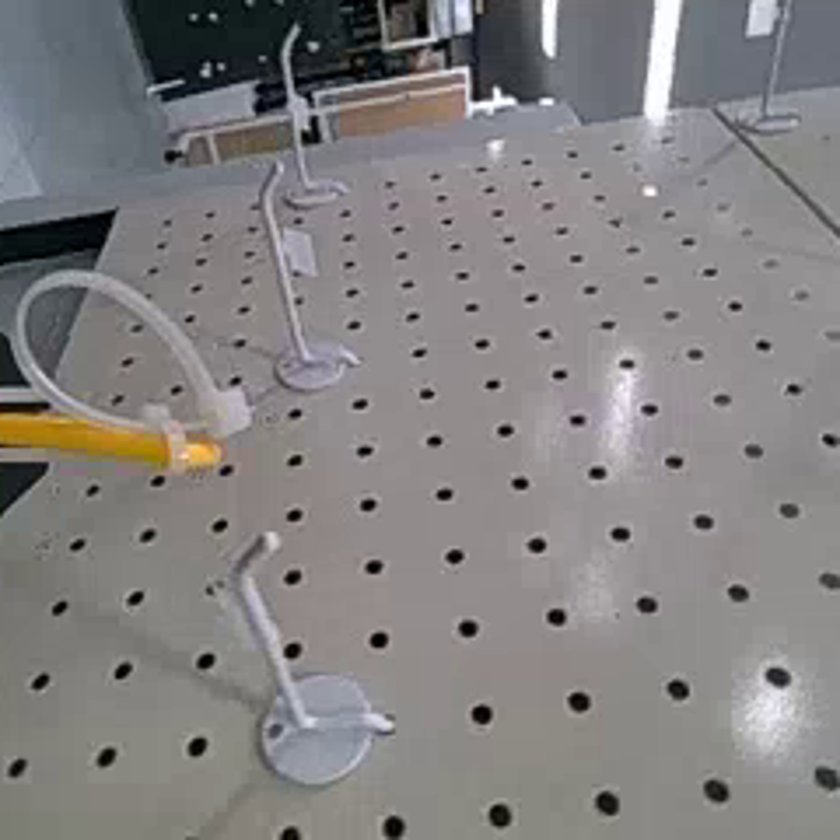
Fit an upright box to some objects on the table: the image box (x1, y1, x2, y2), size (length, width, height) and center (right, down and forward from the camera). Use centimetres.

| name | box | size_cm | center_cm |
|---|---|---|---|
| white metal hook stand | [217, 532, 396, 788] | [4.0, 3.4, 2.5] | [-3.4, 8.3, 21.9] |

